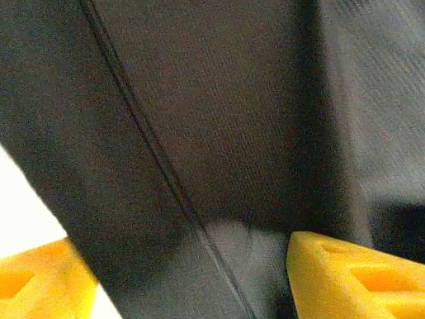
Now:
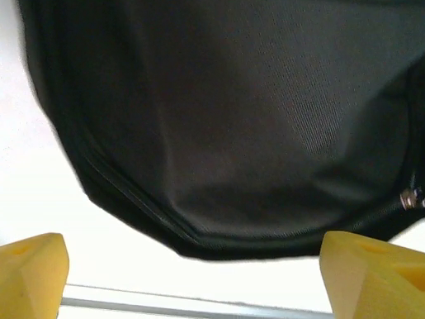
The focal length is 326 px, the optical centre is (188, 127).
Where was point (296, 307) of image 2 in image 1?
out of view
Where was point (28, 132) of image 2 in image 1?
out of view
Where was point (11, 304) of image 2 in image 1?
on the gripper
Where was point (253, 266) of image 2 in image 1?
out of view
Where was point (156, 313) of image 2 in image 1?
out of view
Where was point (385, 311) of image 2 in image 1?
on the gripper
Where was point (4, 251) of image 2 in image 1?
on the gripper
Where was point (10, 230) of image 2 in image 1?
out of view
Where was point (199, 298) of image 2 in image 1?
out of view
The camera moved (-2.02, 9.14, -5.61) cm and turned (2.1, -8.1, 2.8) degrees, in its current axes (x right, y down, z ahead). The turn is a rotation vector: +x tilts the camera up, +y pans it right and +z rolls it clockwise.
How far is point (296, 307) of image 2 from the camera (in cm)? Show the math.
In image 1: out of view, so can't triangulate
Depth by eye ≈ 32.7 cm
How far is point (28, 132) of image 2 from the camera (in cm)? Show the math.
In image 1: out of view, so can't triangulate
Depth by eye ≈ 21.8 cm
